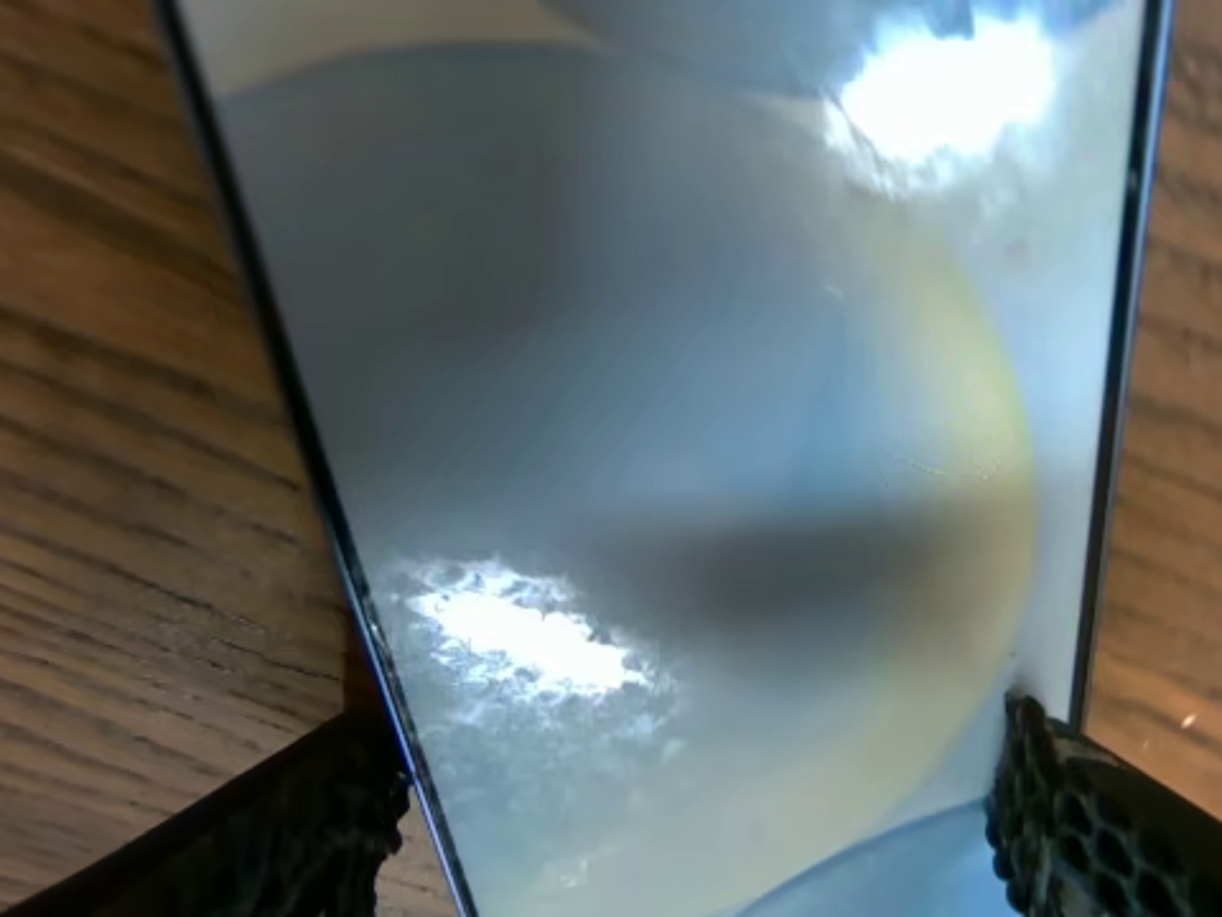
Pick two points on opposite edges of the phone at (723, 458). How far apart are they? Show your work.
True size ≈ 8.3 cm
Edges: (306, 458), (1113, 458)
Apparent size = 1113 − 306 = 807 px
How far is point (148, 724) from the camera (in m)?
0.092
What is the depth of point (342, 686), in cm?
9.2
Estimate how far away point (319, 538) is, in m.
0.084
